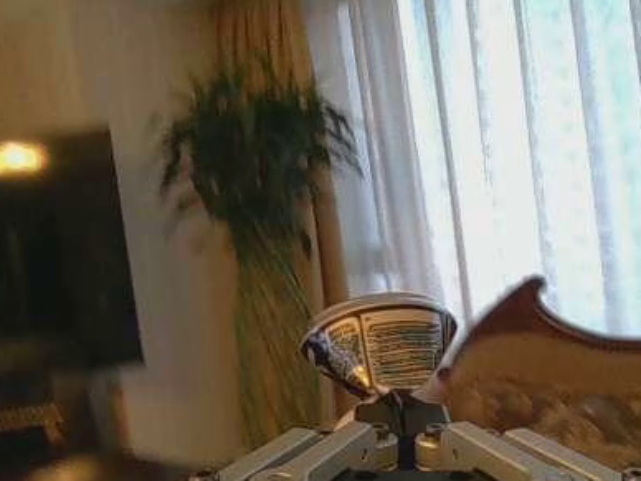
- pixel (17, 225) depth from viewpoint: 8.0 feet
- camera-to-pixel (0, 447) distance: 7.6 feet
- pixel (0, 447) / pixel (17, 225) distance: 2.6 feet
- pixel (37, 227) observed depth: 8.0 feet
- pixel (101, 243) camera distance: 8.2 feet
